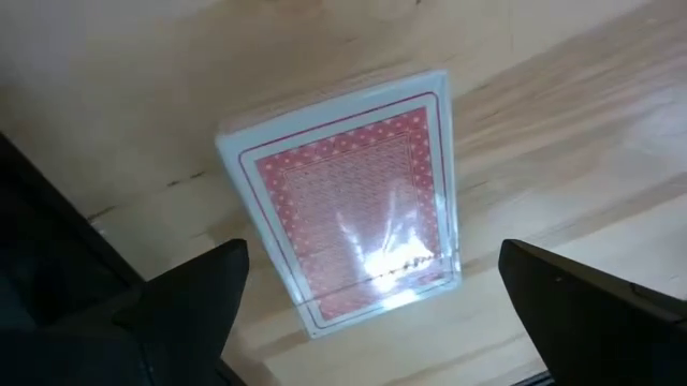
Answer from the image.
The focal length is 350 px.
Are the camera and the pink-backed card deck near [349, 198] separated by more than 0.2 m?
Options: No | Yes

No

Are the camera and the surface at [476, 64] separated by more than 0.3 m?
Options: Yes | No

No

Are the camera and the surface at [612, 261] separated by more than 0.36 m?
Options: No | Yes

No

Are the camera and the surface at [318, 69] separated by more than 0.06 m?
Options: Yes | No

Yes

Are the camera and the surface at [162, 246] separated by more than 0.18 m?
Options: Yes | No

No

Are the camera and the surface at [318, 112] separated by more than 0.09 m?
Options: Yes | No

Yes

